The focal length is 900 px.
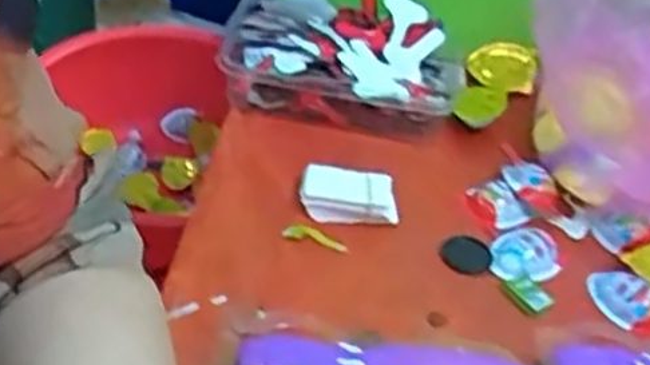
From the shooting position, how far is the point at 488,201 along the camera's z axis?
58.9 centimetres

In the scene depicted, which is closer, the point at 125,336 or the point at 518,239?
the point at 125,336

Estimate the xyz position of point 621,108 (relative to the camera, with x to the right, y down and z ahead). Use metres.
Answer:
(0.178, -0.044, 0.542)

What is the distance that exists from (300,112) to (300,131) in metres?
0.016

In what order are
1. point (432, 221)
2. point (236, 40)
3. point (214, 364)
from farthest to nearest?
point (236, 40), point (432, 221), point (214, 364)

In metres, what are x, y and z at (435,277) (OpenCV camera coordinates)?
(0.065, 0.056, 0.530)

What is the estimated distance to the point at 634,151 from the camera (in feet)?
1.740

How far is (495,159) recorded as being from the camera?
0.636m

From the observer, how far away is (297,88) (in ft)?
2.006

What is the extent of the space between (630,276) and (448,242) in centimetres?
10.7

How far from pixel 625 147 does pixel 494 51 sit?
18.2cm

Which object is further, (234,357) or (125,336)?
(234,357)

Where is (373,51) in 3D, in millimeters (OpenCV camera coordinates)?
(36, -97, 663)

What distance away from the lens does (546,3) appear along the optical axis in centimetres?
62.4

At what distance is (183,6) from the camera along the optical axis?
5.635 ft

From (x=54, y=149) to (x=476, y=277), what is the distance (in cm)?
29.1

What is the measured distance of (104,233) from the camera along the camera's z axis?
351 mm

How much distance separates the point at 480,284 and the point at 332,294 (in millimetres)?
88

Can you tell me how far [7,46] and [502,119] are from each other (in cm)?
44.5

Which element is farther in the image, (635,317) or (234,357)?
(635,317)

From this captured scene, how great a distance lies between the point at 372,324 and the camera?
19.70 inches

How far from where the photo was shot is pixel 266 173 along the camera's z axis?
0.592 m

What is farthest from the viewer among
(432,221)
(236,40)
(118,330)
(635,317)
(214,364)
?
(236,40)
